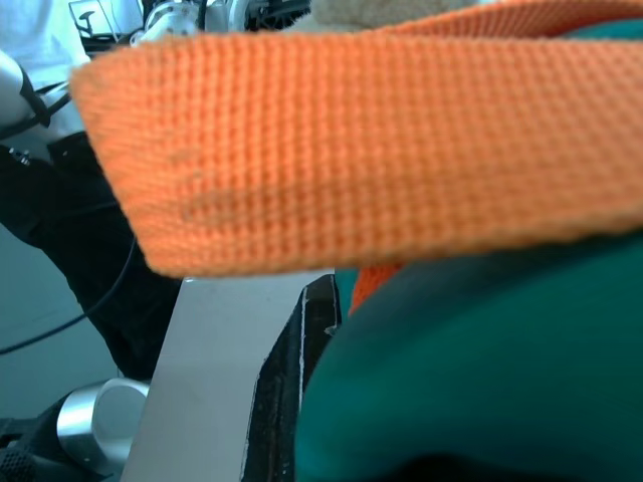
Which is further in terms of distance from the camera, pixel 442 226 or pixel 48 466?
pixel 48 466

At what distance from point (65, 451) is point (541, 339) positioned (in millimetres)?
423

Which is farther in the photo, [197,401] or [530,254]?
[197,401]

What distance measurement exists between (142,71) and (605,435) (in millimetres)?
74

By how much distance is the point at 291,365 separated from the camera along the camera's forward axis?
0.223 ft

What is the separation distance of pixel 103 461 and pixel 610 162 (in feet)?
1.434

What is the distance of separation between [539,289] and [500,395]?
0.015 metres

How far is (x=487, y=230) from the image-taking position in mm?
44

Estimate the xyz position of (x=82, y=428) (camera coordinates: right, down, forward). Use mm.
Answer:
(-211, 170, 355)

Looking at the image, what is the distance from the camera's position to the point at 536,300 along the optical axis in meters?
0.048

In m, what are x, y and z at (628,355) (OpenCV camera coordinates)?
(0.036, 0.013, 0.046)

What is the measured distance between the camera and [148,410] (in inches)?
11.21

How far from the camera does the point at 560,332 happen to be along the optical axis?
0.155 feet

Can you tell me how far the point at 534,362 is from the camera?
48mm

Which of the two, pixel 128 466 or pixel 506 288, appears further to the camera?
pixel 128 466

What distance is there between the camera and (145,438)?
26.8 cm

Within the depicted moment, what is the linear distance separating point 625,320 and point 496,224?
0.061ft

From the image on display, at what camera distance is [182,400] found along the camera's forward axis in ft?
0.937

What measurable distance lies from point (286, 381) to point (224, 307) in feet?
0.956

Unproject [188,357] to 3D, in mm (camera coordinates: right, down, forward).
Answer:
(-101, 93, 313)

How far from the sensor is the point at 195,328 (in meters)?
0.332
